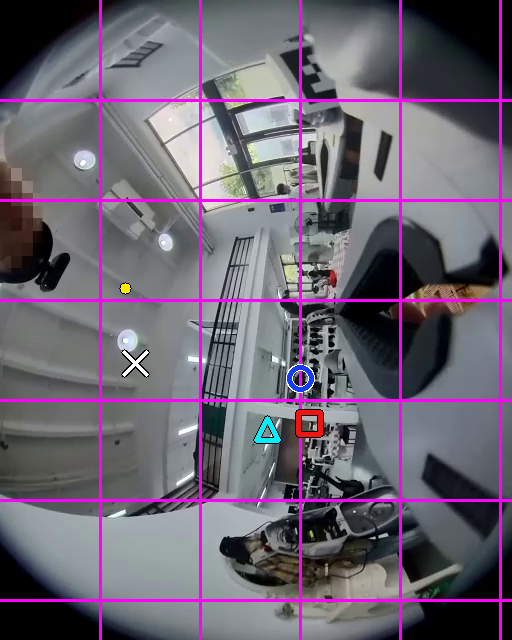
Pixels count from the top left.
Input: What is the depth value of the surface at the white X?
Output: 13.2 ft
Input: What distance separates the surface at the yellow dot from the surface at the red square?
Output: 28.5 ft
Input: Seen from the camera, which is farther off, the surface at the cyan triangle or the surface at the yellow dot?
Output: the surface at the cyan triangle
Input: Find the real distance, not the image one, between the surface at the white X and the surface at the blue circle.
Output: 16.4 ft
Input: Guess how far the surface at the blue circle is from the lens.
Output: 10.5 ft
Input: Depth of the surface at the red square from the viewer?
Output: 19.0 ft
